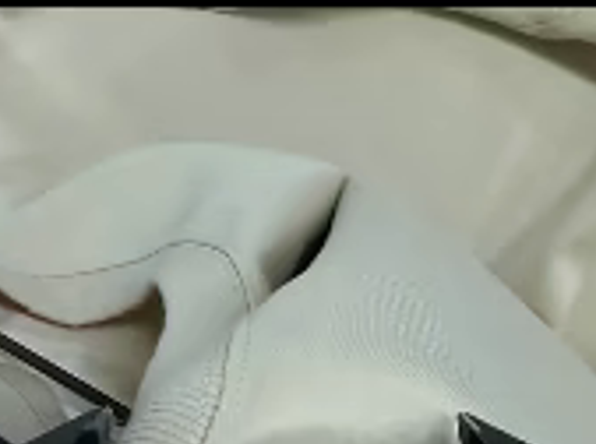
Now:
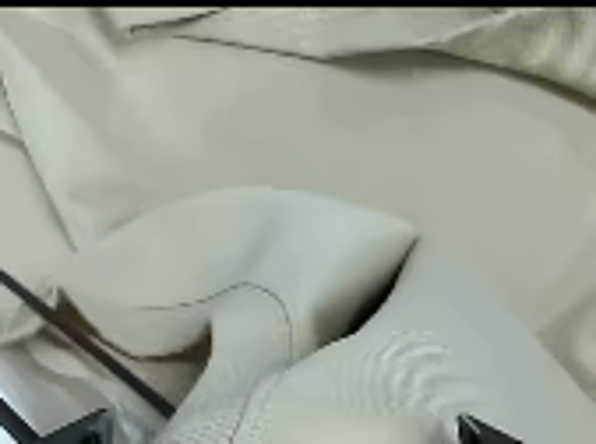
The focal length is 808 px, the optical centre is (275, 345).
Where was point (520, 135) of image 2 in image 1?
[434, 73]
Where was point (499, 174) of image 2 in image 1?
[417, 116]
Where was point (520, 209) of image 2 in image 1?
[442, 151]
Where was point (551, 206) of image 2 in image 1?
[474, 144]
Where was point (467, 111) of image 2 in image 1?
[378, 52]
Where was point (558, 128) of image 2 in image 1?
[473, 62]
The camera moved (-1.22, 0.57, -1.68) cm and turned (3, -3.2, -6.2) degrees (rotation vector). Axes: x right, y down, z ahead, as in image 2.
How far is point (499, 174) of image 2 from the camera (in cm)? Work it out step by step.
Same point in image 1: (417, 116)
Lens distortion: small
Corrected for the turn = (417, 116) rotated by (-3, 3.2, 6.2) degrees = (484, 178)
Disparity in x = 484 - 499 = -15 px
Pixels from centre = 484 - 275 = 209 px
Depth = (focal length * move right - pixels from centre * move ahead) / disparity = (808 * (-1.22) - 209 * (-1.68)) / (-15) = (-985.76 - (-351.12)) / (-15) = -634.64 / (-15) = 42.3 cm
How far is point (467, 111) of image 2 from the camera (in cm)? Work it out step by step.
Same point in image 1: (378, 52)
Lens distortion: small
Corrected for the turn = (378, 52) rotated by (-3, 3.2, 6.2) degrees = (451, 111)
Disparity in x = 451 - 467 = -16 px
Pixels from centre = 451 - 275 = 176 px
Depth = (focal length * move right - pixels from centre * move ahead) / disparity = (808 * (-1.22) - 176 * (-1.68)) / (-16) = (-985.76 - (-295.68)) / (-16) = -690.08 / (-16) = 43.1 cm
